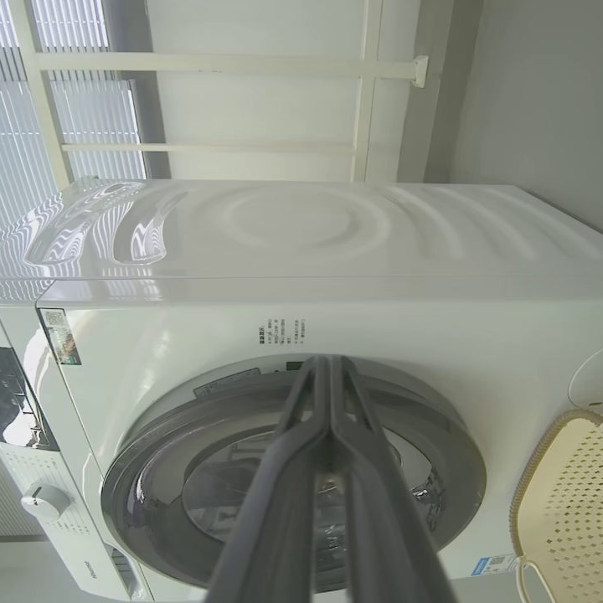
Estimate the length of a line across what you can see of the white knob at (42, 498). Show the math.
True size ≈ 5.3 cm
Edge pixels: (28, 489), (63, 512)
Size in the image = √((63 - 28)² + (512 - 489)²) = 42 px
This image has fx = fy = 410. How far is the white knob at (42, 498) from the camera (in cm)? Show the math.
Depth = focal length × true size / size in the image = 410 × 5.3 / 42 = 51.7 cm
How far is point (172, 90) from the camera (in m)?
1.091
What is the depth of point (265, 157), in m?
1.205
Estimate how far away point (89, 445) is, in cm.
47.2
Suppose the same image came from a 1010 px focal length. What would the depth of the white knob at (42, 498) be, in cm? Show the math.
Depth = focal length × true size / size in the image = 1010 × 5.3 / 42 = 127.5 cm
